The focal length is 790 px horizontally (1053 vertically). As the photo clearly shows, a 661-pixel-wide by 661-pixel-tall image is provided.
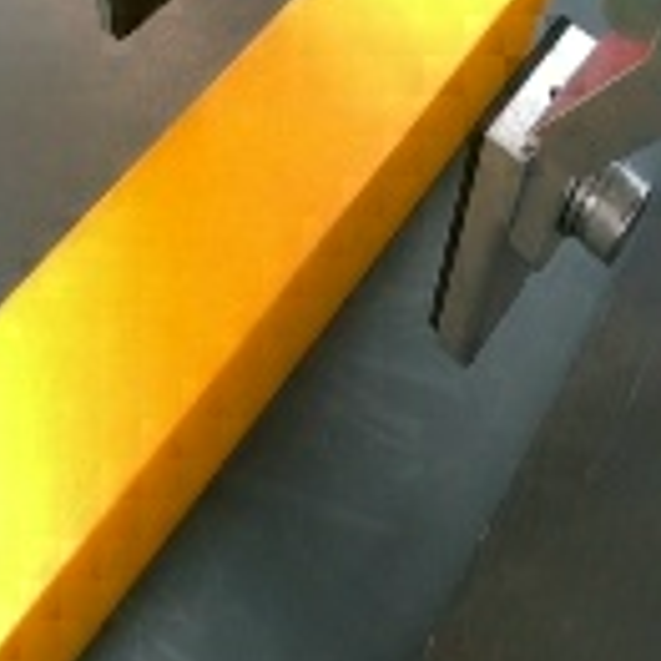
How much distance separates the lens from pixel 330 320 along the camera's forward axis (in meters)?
0.188

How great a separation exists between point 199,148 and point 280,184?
18 mm

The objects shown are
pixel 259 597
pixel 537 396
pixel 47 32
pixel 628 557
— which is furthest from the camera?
pixel 47 32

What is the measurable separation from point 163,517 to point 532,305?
0.100m

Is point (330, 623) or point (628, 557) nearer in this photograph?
point (628, 557)

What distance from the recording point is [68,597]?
0.435 ft

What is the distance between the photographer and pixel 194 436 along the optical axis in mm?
147

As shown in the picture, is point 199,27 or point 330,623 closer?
point 330,623

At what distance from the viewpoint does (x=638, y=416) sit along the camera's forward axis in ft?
0.538

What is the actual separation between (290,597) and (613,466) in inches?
2.64

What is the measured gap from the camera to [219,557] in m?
0.166

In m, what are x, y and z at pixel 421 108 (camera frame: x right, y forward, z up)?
(0.019, 0.172, 0.036)

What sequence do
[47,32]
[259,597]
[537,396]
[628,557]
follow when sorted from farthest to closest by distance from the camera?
[47,32] → [537,396] → [259,597] → [628,557]

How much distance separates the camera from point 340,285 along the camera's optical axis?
0.180m

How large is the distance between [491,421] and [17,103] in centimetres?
13.7

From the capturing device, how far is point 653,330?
17.7cm

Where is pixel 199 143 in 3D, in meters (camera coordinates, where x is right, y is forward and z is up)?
(-0.027, 0.161, 0.029)

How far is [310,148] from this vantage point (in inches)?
6.44

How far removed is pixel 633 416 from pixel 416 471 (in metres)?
0.045

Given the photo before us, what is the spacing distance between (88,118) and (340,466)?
0.098 m

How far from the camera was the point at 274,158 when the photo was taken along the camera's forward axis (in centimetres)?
16.2

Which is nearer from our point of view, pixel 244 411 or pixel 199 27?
pixel 244 411

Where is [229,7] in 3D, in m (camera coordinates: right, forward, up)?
(-0.030, 0.226, 0.071)
